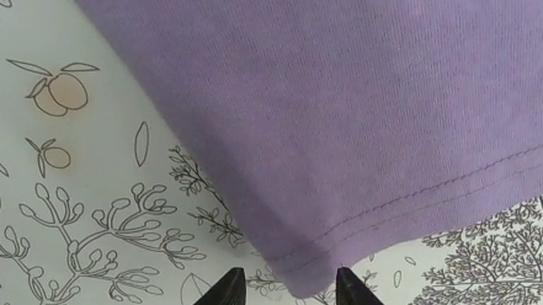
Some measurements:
Prompt: What advance is still needed to bring the fingertips level with the lavender cloth at (376, 79) in mm?
Response: About 24 millimeters, forward only.

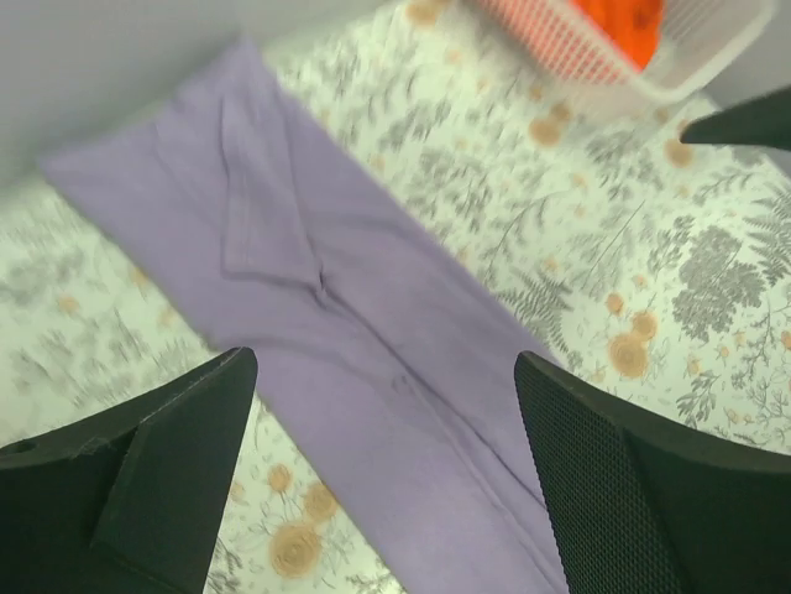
Prompt: What advance is still needed to bring the fingertips level with the lavender cloth at (278, 248) in mm?
Response: About 236 millimeters, forward only.

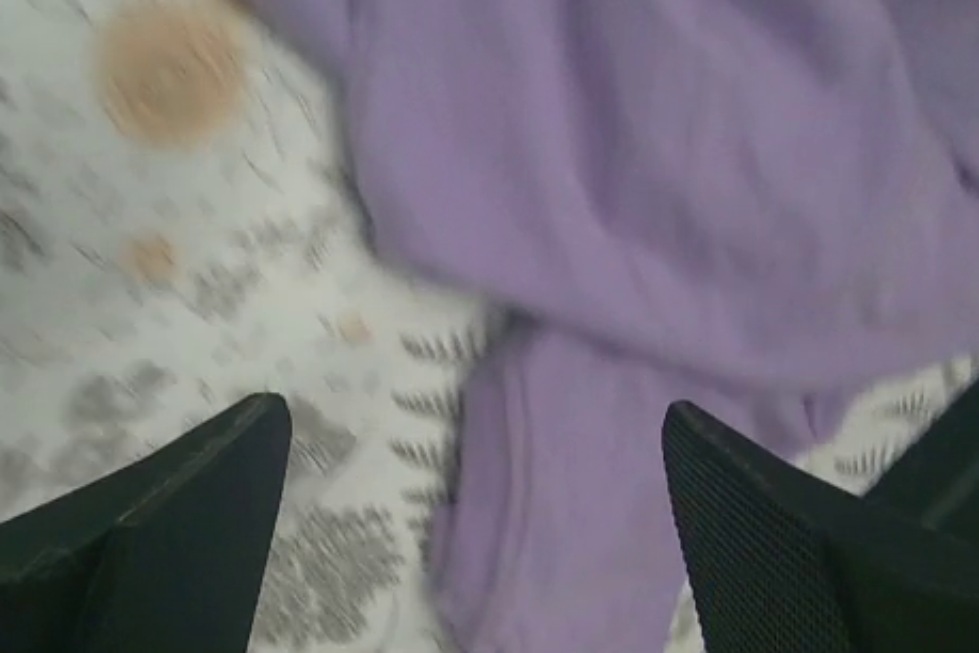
Prompt: What advance is still needed to bring the fingertips level with the floral cloth at (88, 223) in mm?
Response: About 86 millimeters, forward only.

